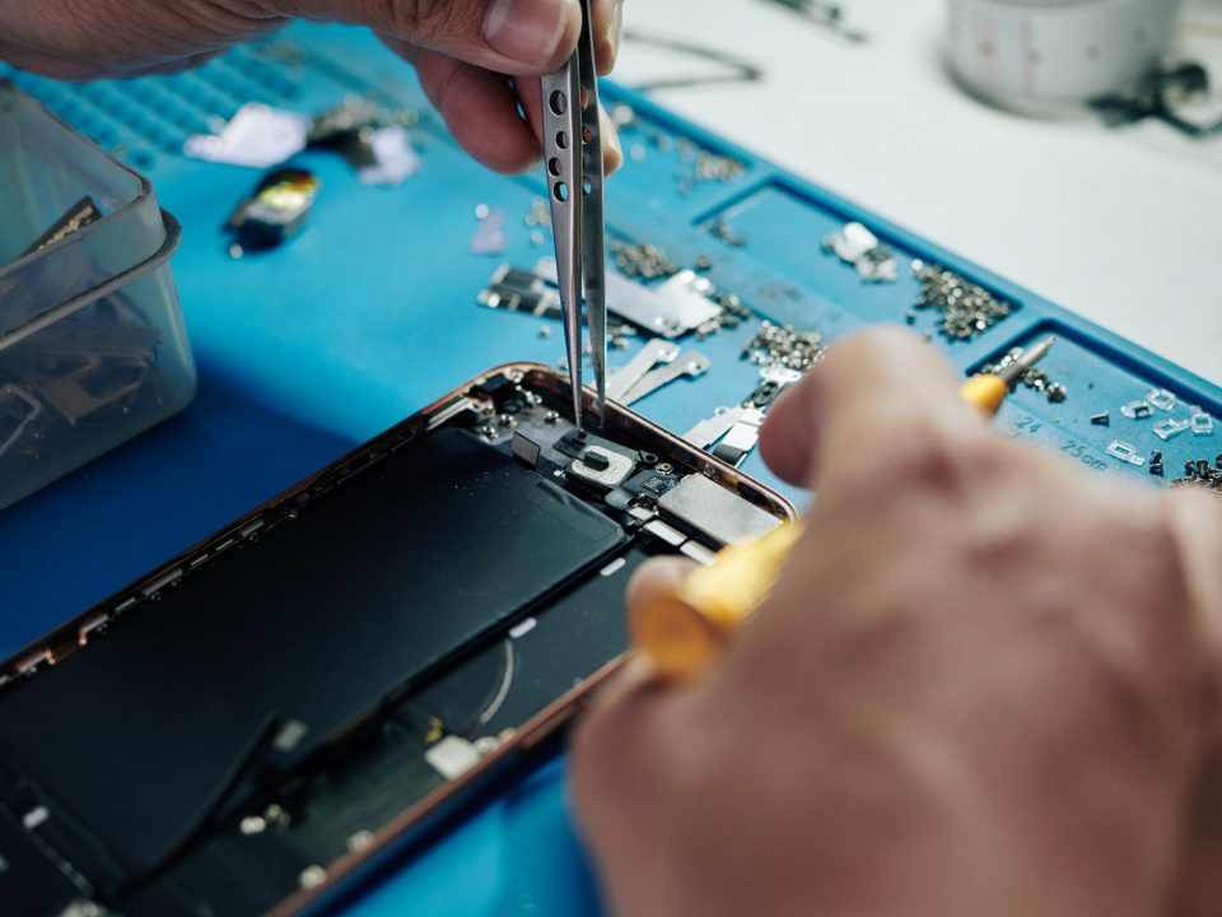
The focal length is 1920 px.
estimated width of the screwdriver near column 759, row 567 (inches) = 0.4
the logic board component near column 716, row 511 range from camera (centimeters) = 43.7
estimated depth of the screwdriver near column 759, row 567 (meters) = 0.356
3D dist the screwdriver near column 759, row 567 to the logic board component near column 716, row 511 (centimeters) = 8.1
